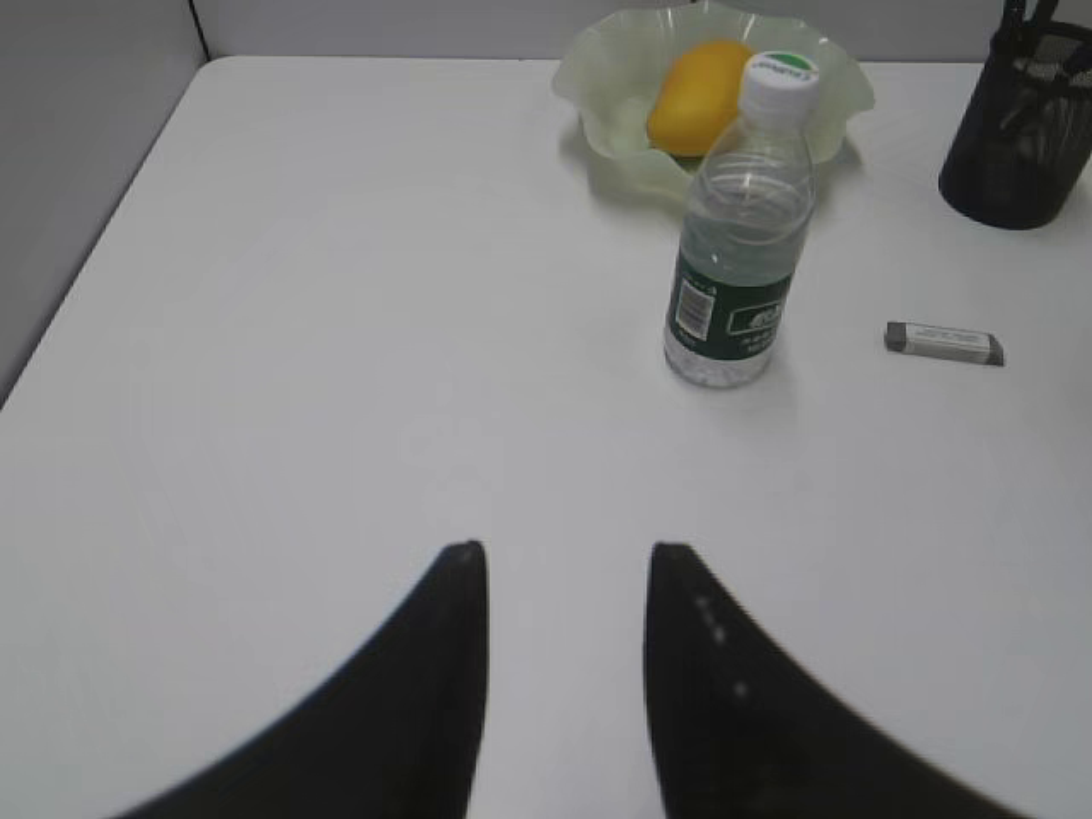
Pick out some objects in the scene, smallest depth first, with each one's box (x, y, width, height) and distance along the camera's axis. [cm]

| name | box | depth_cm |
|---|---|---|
| clear plastic water bottle | [664, 53, 155, 334] | 37.2 |
| black pen holder | [940, 22, 152, 207] | 50.3 |
| pale green bowl | [553, 0, 322, 198] | 61.6 |

